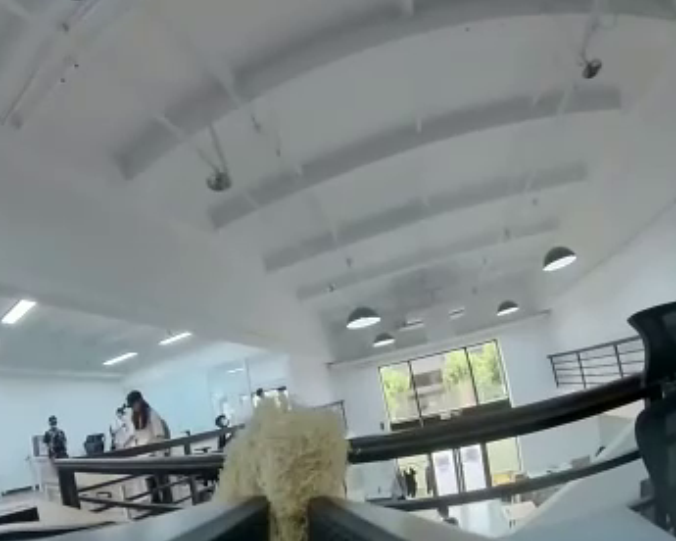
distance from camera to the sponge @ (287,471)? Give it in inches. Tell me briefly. The camera sees the sponge @ (287,471) at a depth of 3 in.
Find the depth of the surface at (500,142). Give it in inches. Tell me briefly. In camera coordinates, the surface at (500,142) has a depth of 155 in.
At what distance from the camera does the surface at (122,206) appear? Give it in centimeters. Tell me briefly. The surface at (122,206) lies at roughly 259 cm from the camera.
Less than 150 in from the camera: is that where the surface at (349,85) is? Yes.
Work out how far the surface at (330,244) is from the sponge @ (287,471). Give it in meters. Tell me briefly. Measured point to point, the surface at (330,244) and the sponge @ (287,471) are 5.26 m apart.
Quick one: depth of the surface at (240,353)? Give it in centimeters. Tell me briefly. The z-distance from the camera to the surface at (240,353) is 547 cm.
